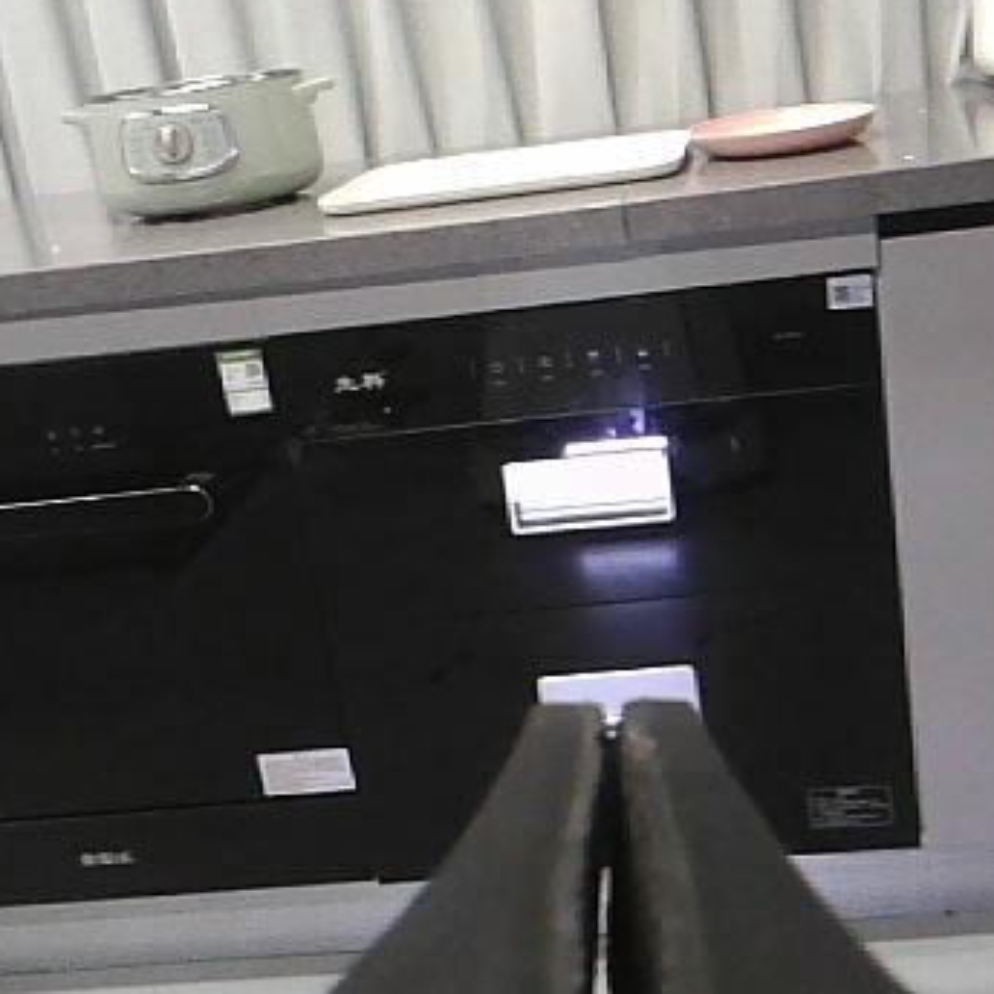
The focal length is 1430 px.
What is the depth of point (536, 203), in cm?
136.3
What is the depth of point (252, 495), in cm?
144.0
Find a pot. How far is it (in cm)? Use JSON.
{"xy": [200, 145], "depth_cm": 151.4}
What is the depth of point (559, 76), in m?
1.886
